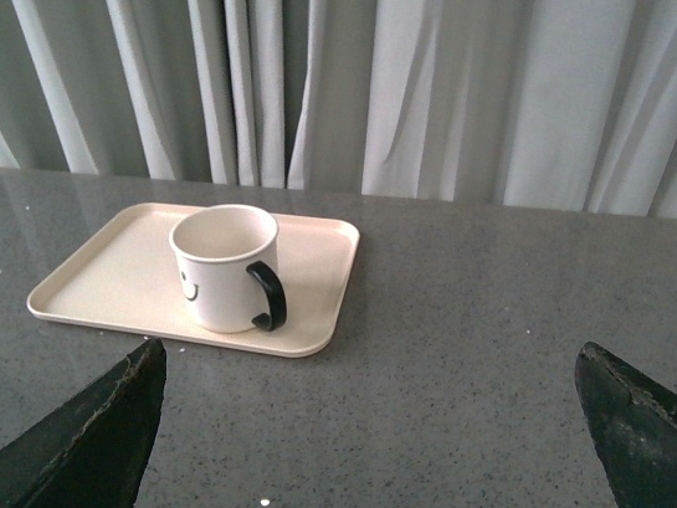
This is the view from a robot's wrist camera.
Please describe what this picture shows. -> A white mug with a black handle rests on a pale rectangular tray on a dark speckled surface, with light grey curtains behind and two dark gripper fingers at the lower edges.
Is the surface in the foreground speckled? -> Yes, it is speckled.
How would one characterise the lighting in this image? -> Soft and fairly even.
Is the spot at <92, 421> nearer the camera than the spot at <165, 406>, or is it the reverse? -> The spot at <92, 421>.
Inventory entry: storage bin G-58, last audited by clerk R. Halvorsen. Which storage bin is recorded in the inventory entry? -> G-58
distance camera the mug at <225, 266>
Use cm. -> Approximately 40.0 centimeters.
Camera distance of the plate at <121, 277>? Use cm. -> Approximately 51.5 centimeters.
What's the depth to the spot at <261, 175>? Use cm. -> Approximately 69.7 centimeters.
